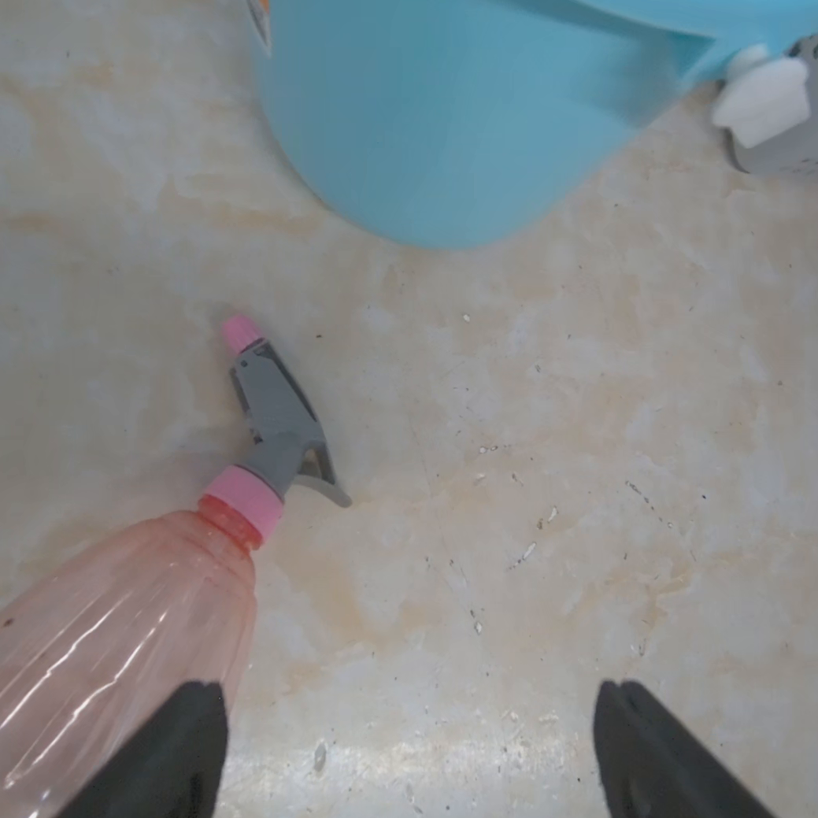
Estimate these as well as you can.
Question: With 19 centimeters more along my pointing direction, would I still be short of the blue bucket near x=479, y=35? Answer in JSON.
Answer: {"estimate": false}

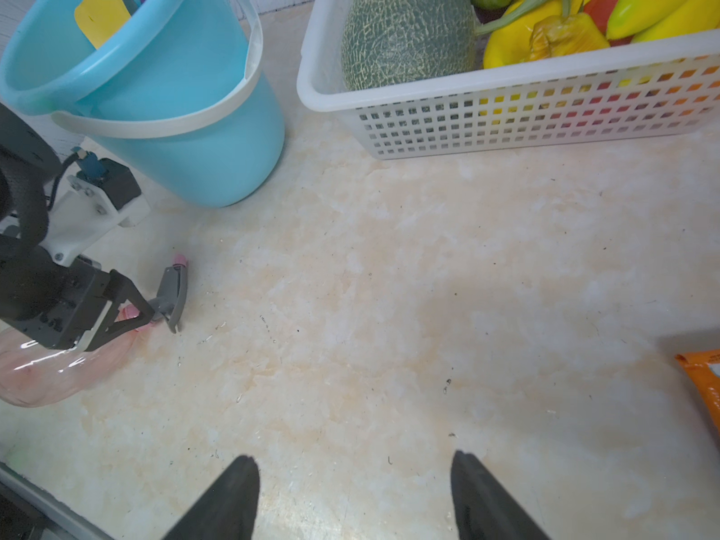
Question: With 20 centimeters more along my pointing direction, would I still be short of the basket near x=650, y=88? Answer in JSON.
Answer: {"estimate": false}

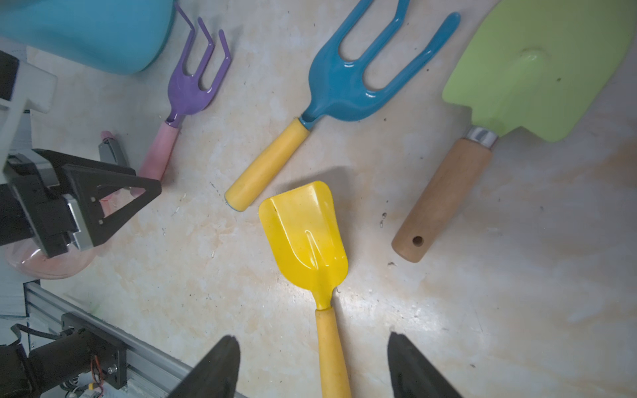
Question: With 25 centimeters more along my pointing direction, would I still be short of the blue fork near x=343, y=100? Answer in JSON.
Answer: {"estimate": false}

